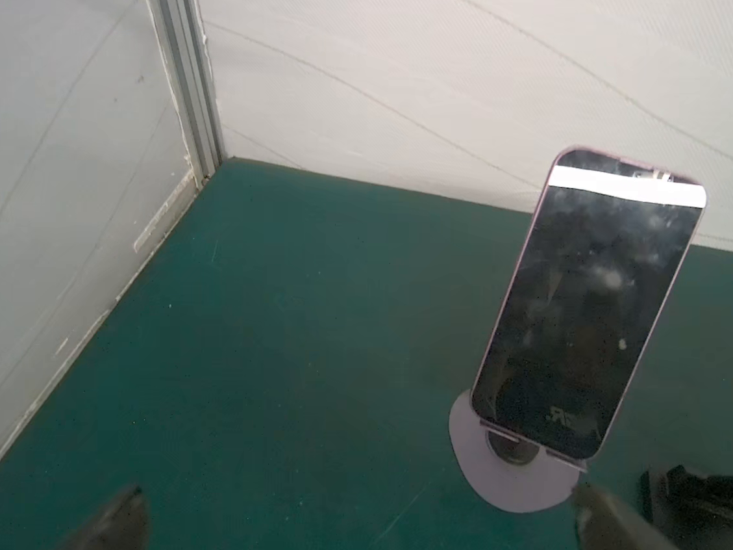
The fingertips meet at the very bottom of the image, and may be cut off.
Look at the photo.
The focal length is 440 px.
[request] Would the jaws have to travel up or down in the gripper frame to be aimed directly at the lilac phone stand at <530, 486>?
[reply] down
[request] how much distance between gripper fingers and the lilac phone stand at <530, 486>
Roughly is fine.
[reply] 9 inches
